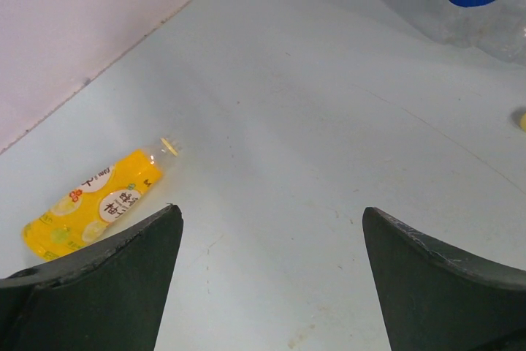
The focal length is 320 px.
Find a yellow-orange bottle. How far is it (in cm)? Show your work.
Pixel: (73, 223)
Endpoints: (88, 179), (117, 218)
Span in the image = √((117 - 88)² + (218 - 179)²) = 49 px
True span ≈ 6.0 cm
Distance = focal length × true span / span in the image = 320 × 6.0 / 49 = 39.2 cm
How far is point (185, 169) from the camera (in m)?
0.437
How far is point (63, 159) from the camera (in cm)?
50.4
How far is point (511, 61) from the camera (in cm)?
37.8
